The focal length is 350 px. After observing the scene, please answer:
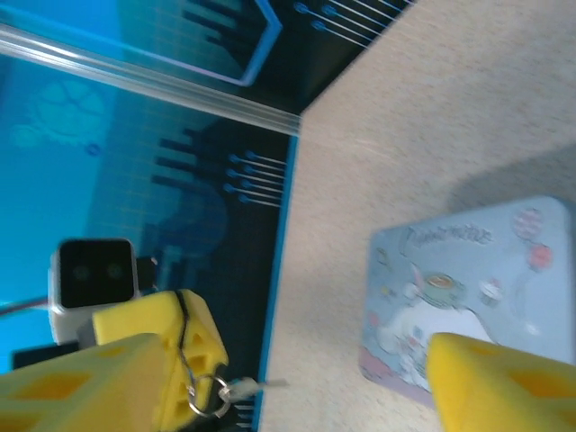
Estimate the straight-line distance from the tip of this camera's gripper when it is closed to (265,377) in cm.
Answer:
74.9

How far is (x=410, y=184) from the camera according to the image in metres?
0.409

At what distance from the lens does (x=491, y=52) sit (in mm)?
331

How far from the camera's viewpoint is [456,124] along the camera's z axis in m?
0.357

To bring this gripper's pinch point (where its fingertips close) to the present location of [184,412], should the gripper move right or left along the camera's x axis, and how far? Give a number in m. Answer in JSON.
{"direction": "left", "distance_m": 0.048}

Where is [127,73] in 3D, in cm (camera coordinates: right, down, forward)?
(-35.1, -31.7, 75.7)

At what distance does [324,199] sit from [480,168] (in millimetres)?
328

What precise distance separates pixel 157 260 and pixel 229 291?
0.559 feet

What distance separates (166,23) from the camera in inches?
24.41

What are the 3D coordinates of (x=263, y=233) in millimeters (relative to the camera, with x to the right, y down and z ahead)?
(-63, 33, 852)

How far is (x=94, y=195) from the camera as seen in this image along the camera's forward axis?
0.728m

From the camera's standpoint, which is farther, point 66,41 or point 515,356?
point 66,41

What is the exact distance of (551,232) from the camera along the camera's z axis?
177 mm

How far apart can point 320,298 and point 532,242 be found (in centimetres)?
40.6

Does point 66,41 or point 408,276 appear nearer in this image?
point 408,276

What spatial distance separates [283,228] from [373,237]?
0.524 meters

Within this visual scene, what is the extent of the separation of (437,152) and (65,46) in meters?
0.754

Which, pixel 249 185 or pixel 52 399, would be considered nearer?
pixel 52 399

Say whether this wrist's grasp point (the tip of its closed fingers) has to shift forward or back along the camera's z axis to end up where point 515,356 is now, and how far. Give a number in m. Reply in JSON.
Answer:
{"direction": "back", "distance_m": 0.019}

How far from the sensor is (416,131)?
41.6 centimetres

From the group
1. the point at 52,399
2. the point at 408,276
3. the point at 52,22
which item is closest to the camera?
the point at 52,399

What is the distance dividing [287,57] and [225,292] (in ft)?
1.686

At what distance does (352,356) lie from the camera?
453 millimetres

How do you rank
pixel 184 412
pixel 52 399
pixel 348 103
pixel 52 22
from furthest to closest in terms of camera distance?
pixel 52 22, pixel 348 103, pixel 184 412, pixel 52 399

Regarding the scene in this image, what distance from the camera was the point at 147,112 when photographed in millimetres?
785

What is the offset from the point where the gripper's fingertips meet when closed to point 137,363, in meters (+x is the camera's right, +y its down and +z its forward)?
(-0.036, -0.002, -0.014)

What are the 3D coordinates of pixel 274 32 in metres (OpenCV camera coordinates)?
(-0.025, -0.324, 0.607)
